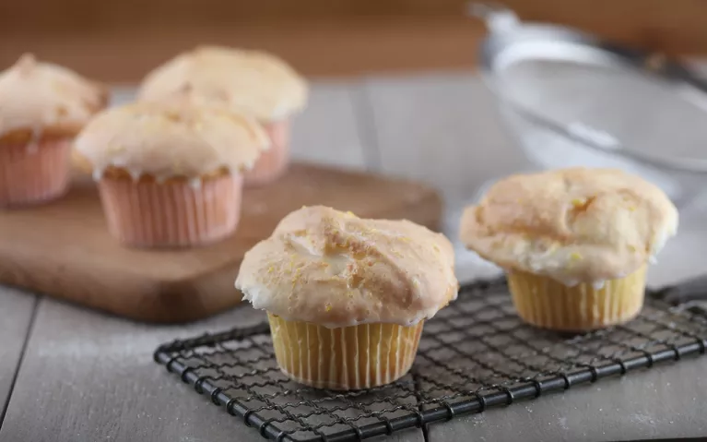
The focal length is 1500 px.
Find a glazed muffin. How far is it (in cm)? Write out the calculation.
Pixel: (347, 293)
Edges: (247, 299), (457, 290)
Span in pixels = √((457 − 247)² + (299 − 290)²) = 210 px
True span ≈ 7.4 cm
Depth = focal length × true span / span in pixels = 1500 × 7.4 / 210 = 52.9 cm
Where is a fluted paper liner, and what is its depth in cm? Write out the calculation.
Pixel: (343, 352)
Edges: (275, 351), (415, 354)
Span in pixels = √((415 − 275)² + (354 − 351)²) = 140 px
True span ≈ 5.0 cm
Depth = focal length × true span / span in pixels = 1500 × 5.0 / 140 = 53.6 cm
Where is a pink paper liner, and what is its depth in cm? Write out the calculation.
Pixel: (170, 210)
Edges: (104, 210), (239, 210)
Span in pixels = 239 − 104 = 135 px
True span ≈ 5.9 cm
Depth = focal length × true span / span in pixels = 1500 × 5.9 / 135 = 65.6 cm
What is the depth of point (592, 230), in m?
0.559
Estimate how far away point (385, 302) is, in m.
0.518
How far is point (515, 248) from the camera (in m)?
0.565
